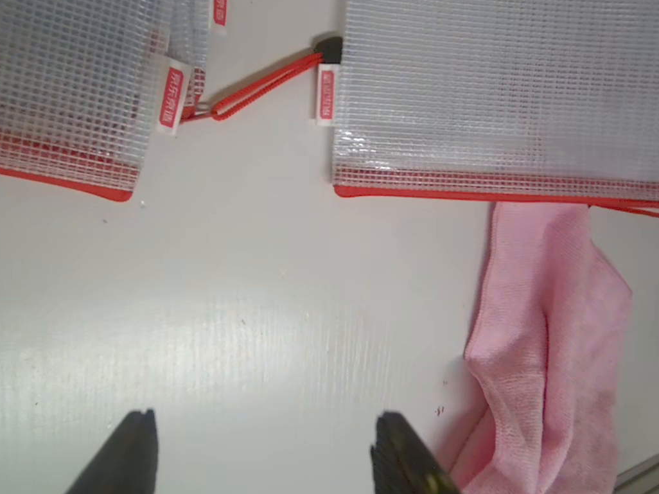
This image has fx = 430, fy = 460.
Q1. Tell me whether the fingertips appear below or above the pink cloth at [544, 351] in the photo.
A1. below

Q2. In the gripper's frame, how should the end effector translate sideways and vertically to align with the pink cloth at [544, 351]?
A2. 21.2 cm to the right, 16.1 cm down

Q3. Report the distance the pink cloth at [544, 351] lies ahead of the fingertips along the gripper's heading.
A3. 17.7 cm

